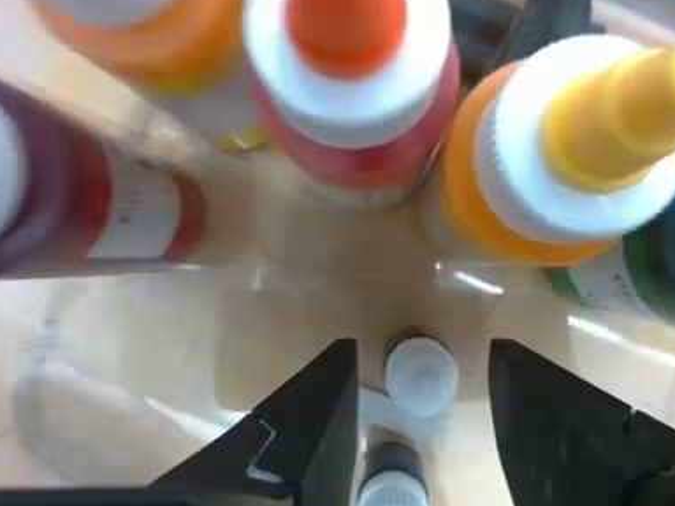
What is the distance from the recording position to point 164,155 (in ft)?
0.591

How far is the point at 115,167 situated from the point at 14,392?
10.3 cm

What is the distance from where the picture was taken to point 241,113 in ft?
0.463

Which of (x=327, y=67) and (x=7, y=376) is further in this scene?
(x=7, y=376)

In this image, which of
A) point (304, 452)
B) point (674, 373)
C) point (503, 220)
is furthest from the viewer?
point (674, 373)

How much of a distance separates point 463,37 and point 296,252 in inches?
3.08

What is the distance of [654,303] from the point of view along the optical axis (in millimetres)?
103

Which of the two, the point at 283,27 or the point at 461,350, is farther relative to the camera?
the point at 461,350

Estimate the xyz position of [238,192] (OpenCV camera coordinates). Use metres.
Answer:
(-0.030, -0.018, 0.178)

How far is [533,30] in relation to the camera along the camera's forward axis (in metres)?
0.144

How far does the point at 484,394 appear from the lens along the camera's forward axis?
0.171 metres

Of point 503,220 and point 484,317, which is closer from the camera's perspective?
point 503,220

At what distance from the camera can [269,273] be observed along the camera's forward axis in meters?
0.177

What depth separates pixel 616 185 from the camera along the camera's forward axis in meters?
0.069

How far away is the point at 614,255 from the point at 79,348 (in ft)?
0.507

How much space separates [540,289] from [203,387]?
0.354 feet

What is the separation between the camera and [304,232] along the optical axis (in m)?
0.176

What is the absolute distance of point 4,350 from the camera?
0.598 feet

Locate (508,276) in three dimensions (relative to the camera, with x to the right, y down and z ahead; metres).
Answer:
(0.053, 0.007, 0.171)

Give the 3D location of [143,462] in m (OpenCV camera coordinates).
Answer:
(-0.060, 0.065, 0.178)

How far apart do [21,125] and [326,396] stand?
6.4 centimetres

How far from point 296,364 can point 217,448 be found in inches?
4.36

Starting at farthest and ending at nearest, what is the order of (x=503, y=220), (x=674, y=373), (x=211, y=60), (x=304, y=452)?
(x=674, y=373) > (x=211, y=60) > (x=503, y=220) > (x=304, y=452)
